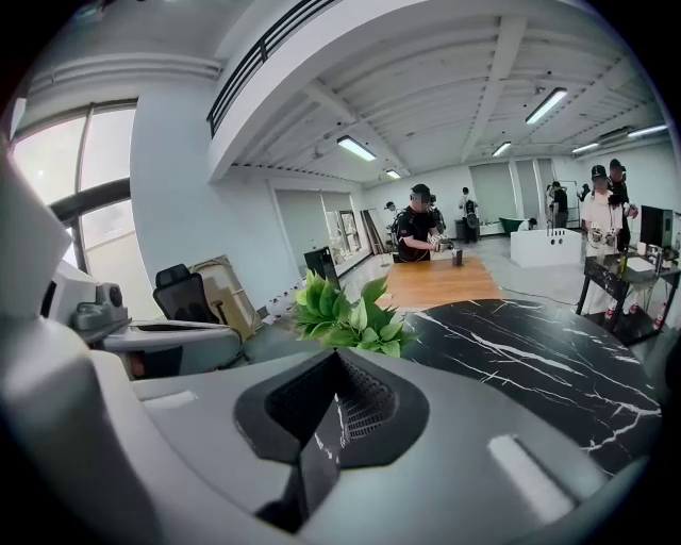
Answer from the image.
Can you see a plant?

yes

